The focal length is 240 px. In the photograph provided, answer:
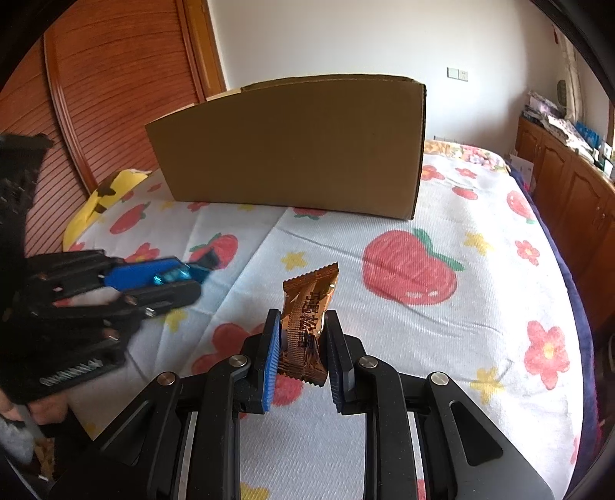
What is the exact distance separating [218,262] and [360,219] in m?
0.131

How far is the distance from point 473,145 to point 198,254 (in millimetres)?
2090

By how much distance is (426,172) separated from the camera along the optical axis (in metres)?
0.265

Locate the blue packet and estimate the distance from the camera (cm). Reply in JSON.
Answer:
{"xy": [171, 276], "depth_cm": 13.6}

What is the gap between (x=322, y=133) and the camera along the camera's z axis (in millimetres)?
169

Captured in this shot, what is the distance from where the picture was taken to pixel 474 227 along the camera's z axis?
0.182 metres

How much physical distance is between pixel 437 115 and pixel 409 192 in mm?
1823

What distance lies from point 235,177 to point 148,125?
0.139 meters

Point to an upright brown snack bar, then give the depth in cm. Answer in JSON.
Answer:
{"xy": [307, 327], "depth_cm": 10.5}

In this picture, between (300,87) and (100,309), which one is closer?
(100,309)

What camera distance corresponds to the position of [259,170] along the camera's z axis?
0.216 m

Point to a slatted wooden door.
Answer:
(96, 96)

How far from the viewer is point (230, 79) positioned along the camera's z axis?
1.626 metres

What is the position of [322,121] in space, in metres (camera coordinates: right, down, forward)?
(0.016, -0.102, 0.161)

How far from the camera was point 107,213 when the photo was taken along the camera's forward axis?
325 mm

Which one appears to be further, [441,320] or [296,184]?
[296,184]

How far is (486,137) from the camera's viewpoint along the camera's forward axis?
50.40 inches

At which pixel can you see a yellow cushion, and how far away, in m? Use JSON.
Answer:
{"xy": [103, 200], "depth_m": 0.508}

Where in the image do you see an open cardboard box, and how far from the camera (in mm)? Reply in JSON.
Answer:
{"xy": [291, 142], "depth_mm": 182}

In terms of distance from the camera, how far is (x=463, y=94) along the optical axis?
1140 mm

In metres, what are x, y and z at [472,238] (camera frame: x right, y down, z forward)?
(0.153, -0.015, 0.172)
